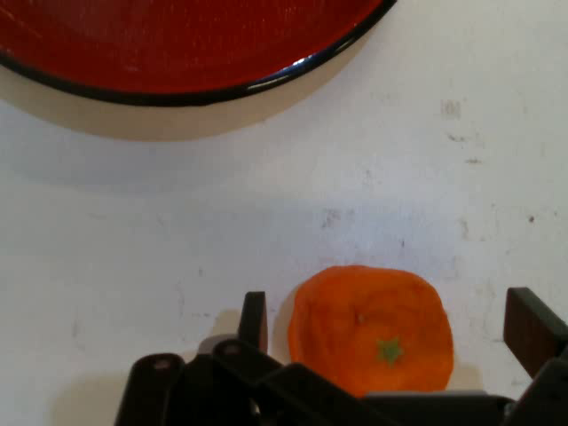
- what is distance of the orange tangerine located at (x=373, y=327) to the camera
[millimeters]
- About 189 millimeters
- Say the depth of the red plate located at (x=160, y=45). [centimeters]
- About 24.6 centimeters
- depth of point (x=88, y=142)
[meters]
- About 0.243 meters
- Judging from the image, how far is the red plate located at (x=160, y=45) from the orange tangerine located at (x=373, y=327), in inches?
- About 6.2 inches
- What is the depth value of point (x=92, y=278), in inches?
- About 9.2 inches
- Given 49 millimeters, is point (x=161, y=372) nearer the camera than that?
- No
